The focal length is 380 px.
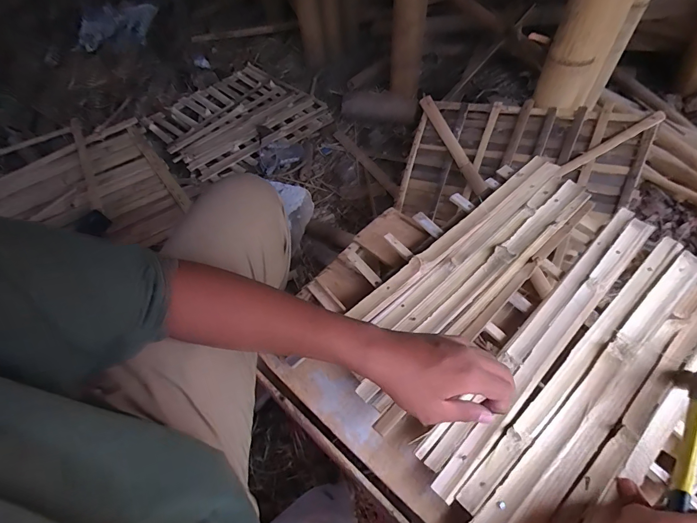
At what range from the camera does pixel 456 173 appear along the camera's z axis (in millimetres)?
938

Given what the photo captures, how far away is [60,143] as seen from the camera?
3.772ft

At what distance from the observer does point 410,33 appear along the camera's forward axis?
111.6cm

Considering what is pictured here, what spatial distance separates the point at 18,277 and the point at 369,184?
989 mm

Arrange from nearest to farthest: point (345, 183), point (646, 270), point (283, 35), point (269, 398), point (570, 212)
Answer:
point (646, 270) → point (570, 212) → point (269, 398) → point (345, 183) → point (283, 35)

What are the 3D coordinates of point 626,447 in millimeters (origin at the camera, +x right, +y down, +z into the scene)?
(311, 208, 420)

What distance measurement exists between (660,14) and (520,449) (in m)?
1.418

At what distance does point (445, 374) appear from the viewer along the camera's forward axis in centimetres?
34.9

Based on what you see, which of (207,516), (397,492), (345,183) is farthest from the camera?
(345,183)

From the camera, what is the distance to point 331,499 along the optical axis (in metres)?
0.639

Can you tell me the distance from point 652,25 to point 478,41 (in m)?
0.521

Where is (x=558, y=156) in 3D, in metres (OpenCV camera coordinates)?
(0.469, -0.234, 0.839)

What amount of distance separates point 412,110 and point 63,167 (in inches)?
42.07

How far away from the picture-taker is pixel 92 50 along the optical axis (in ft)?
4.556

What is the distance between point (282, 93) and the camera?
53.43 inches

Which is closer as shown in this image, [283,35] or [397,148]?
[397,148]

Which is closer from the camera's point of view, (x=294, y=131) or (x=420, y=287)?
(x=420, y=287)

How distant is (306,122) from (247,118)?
0.197 m

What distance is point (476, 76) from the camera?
1.418m

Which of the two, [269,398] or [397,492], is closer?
[397,492]

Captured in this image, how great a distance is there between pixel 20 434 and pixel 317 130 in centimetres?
119.2

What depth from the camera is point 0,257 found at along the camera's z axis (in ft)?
0.835

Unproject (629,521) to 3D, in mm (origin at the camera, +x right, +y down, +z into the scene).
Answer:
(260, 240, 346)
